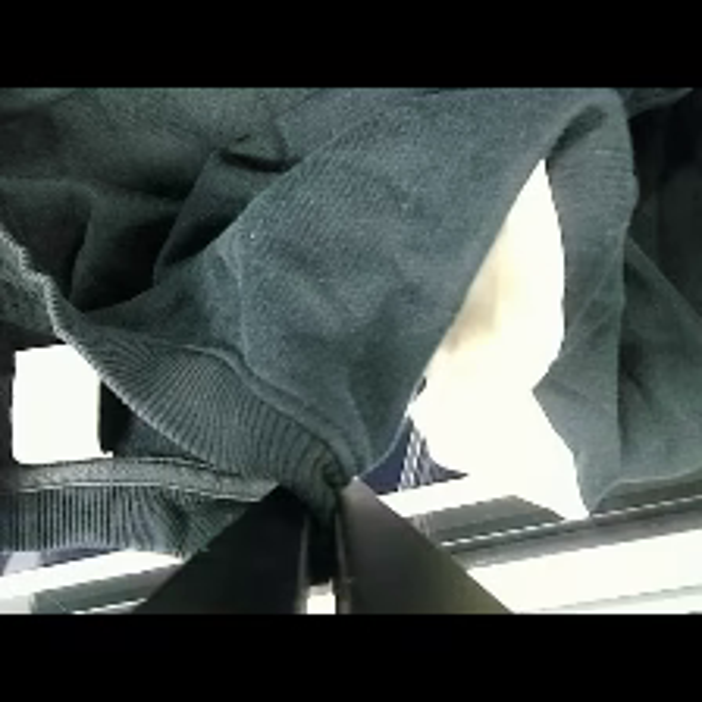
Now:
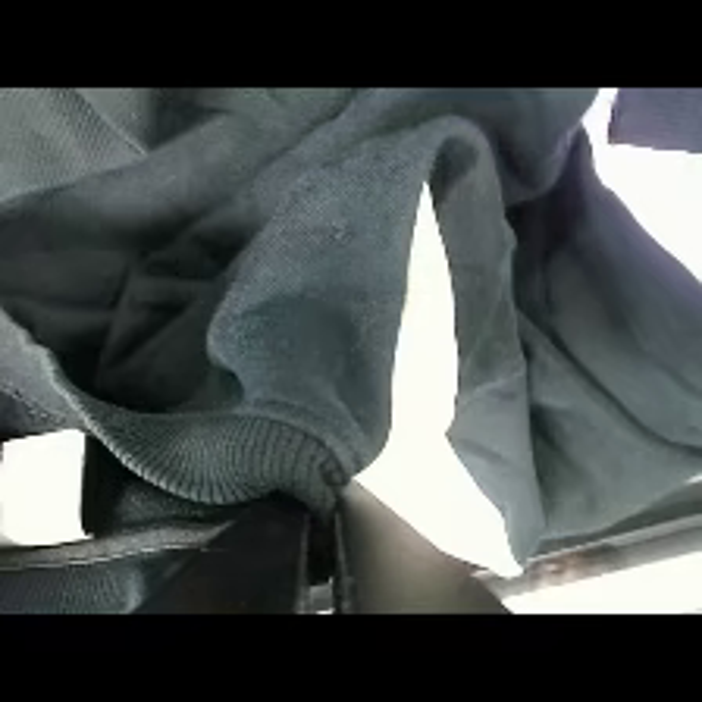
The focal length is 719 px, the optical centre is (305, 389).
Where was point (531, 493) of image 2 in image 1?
[611, 432]
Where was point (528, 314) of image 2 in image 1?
[637, 241]
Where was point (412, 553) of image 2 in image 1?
moved
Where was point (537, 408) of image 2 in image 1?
[630, 344]
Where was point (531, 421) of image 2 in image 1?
[619, 358]
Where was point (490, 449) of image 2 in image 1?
[578, 381]
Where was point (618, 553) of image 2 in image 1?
[677, 511]
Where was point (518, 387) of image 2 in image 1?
[619, 316]
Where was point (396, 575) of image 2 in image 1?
moved
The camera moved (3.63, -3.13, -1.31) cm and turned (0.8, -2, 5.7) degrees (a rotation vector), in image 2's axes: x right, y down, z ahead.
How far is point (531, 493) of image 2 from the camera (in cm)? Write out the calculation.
Same point in image 1: (611, 432)
Lens distortion: small
Without the rotation = (611, 432) rotated by (-0.8, 2, -5.7) degrees = (645, 410)
Parallax in x = 645 - 531 = 114 px
Pixels from centre = 645 - 305 = 340 px
Depth = (focal length * move right - pixels from centre * move ahead) / parallax = (719 * 3.63 - 340 * (-1.31)) / 114 = (2609.97 - (-445.4)) / 114 = 3055.37 / 114 = 26.8 cm
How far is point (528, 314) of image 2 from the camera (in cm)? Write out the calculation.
Same point in image 1: (637, 241)
Lens distortion: small
Without the rotation = (637, 241) rotated by (-0.8, 2, -5.7) degrees = (651, 215)
Parallax in x = 651 - 528 = 123 px
Pixels from centre = 651 - 305 = 346 px
Depth = (focal length * move right - pixels from centre * move ahead) / parallax = (719 * 3.63 - 346 * (-1.31)) / 123 = (2609.97 - (-453.26)) / 123 = 3063.23 / 123 = 24.9 cm
